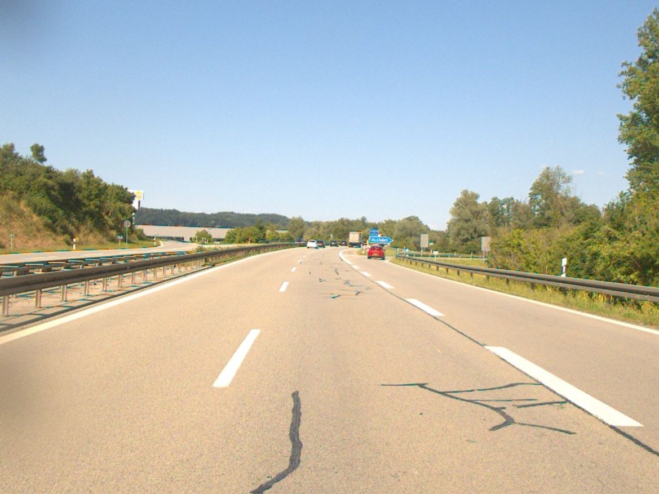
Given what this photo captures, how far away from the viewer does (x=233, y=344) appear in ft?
43.8

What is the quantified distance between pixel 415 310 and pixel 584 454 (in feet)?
46.6

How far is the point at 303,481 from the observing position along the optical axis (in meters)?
5.88

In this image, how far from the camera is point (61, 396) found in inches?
347

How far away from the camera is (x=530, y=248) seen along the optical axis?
7230 centimetres

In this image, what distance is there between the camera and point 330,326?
651 inches

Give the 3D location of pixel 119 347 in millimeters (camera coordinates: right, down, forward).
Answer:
(-2940, 1339, 12762)

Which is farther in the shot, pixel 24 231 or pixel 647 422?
pixel 24 231

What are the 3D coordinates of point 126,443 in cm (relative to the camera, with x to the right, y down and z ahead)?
(-153, 141, 689)

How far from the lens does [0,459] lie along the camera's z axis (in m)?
6.35

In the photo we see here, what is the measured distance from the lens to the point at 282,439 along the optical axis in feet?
23.3

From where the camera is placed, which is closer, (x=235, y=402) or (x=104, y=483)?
(x=104, y=483)

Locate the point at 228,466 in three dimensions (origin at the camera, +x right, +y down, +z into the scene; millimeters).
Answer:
(-693, 1431, 6260)

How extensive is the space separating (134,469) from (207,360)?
18.0 ft

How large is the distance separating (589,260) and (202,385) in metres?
41.9

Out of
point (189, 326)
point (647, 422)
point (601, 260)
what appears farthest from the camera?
point (601, 260)

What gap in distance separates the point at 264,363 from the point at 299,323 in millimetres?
5698

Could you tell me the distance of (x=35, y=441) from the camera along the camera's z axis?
687 cm

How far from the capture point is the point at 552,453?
680 centimetres

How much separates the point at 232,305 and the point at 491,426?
13847 millimetres

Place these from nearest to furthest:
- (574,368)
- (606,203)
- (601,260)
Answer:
(574,368) → (601,260) → (606,203)

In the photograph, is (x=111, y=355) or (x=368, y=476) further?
(x=111, y=355)

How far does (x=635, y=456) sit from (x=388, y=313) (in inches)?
527
